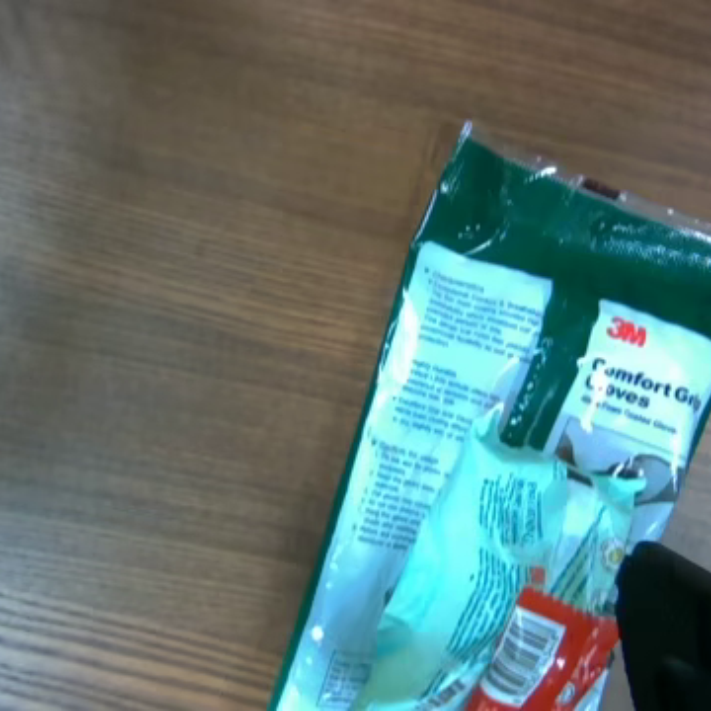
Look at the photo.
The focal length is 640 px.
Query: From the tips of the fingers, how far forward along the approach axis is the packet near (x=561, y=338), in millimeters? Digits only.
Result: 149
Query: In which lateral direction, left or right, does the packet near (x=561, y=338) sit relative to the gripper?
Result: right
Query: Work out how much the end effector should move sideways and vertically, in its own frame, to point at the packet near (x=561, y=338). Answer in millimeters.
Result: right 105 / down 28
